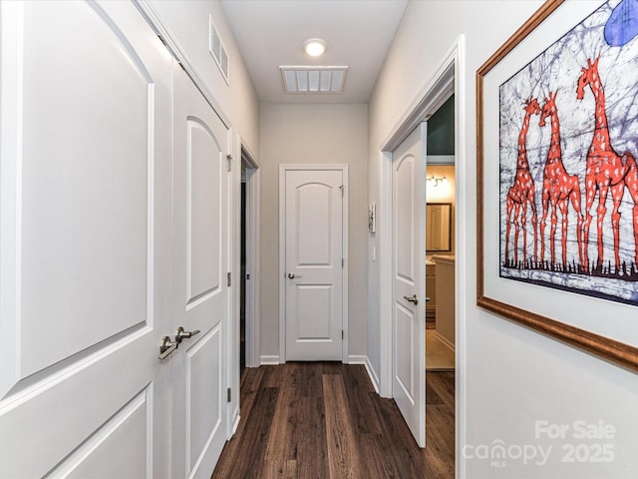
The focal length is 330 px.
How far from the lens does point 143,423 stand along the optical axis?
107cm

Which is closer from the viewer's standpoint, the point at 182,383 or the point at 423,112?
the point at 182,383

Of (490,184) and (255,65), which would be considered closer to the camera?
(490,184)

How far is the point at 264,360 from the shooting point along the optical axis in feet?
11.0

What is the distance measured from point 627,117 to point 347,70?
2.39m

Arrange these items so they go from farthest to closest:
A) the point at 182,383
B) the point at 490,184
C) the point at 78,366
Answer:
the point at 182,383 > the point at 490,184 > the point at 78,366

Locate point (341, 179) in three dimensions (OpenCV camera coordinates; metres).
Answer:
(0.23, -0.62, 3.36)

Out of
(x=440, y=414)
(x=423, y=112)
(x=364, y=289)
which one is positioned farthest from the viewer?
(x=364, y=289)

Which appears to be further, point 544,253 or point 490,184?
point 490,184

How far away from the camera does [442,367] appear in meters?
3.17

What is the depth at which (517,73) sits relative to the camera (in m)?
0.92

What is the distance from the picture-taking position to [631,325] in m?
0.61

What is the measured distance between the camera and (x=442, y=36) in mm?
1440

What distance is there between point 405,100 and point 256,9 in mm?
1059

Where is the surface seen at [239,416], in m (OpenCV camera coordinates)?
(-0.57, 1.27, 2.35)

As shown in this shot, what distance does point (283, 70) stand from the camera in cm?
266

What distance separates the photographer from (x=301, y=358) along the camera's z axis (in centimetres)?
338

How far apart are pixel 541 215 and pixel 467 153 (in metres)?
0.47

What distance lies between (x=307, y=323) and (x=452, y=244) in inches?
120

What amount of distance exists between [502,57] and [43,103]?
118 cm

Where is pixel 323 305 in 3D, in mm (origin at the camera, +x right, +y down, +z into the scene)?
(46, 684, 3383)

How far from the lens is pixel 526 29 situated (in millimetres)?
865

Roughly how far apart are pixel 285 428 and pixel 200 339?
3.38ft
